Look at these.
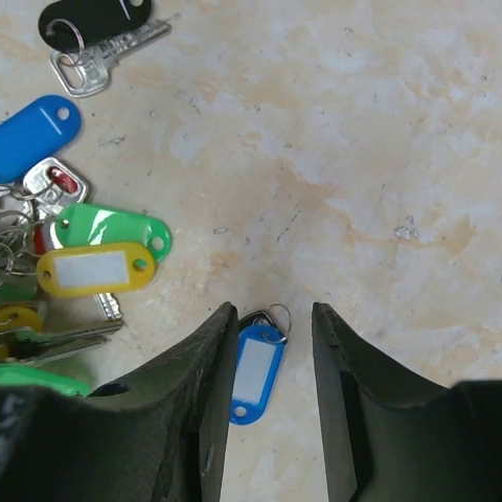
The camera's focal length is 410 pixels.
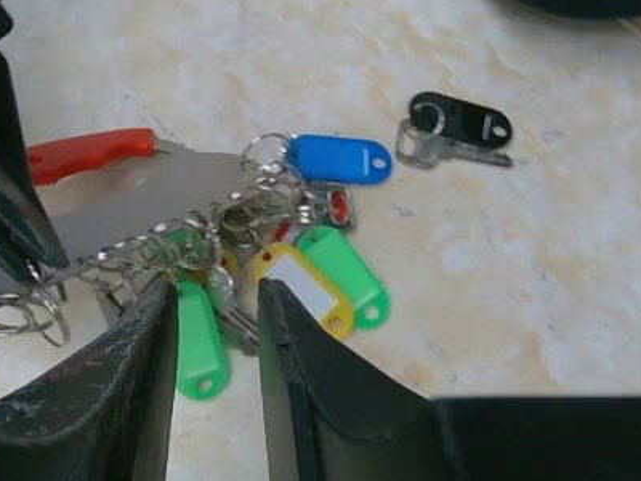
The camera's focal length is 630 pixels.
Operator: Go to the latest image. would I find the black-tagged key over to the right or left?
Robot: Right
